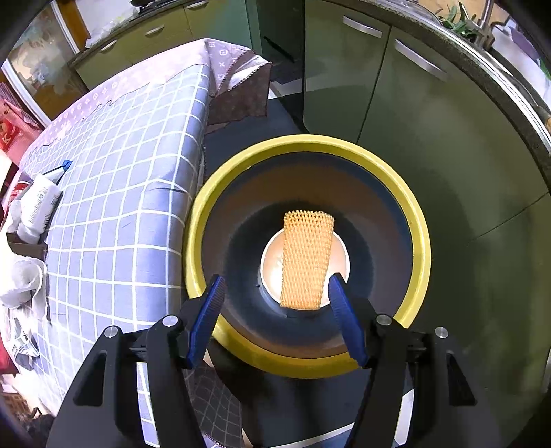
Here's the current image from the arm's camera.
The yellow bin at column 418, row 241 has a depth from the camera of 6.7 inches.
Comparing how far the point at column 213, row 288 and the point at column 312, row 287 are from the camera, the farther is the point at column 312, row 287.
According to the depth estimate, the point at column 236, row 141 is 41.1 inches from the camera.
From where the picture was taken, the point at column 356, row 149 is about 8.0 inches away.
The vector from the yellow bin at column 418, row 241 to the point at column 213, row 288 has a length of 7.2 inches.
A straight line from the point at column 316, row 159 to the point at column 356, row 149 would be 1.8 inches long.
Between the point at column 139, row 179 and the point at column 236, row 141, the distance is 38.7 inches.
